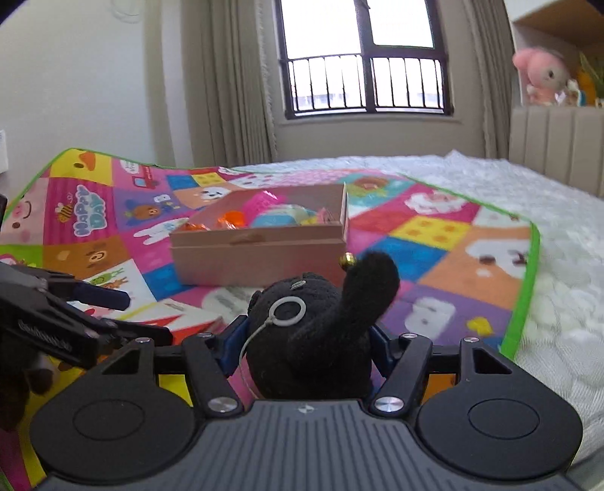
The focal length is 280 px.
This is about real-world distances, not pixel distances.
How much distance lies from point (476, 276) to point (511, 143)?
140.4 centimetres

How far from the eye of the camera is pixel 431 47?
5.370 ft

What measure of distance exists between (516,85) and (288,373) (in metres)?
2.37

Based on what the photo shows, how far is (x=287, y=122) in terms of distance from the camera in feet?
6.74

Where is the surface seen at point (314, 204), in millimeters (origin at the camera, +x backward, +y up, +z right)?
(-440, 81, 12)

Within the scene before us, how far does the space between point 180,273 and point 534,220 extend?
1.968 ft

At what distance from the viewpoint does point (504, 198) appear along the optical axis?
54.2 centimetres

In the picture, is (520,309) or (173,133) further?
(173,133)

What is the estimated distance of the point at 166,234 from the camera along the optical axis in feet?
1.64

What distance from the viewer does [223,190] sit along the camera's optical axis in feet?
2.68

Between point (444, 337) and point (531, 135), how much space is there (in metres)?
1.37

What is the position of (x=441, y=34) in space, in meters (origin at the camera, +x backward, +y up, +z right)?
(-1.548, 1.786, 1.091)

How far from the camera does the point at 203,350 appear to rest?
8.1 cm

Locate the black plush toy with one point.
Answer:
(317, 340)

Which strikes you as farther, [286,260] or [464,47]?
[464,47]

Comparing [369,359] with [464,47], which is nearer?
[369,359]

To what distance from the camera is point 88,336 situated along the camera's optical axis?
0.10 m

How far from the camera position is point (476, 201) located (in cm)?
43.1

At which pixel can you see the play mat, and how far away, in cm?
(446,261), 29.3 cm
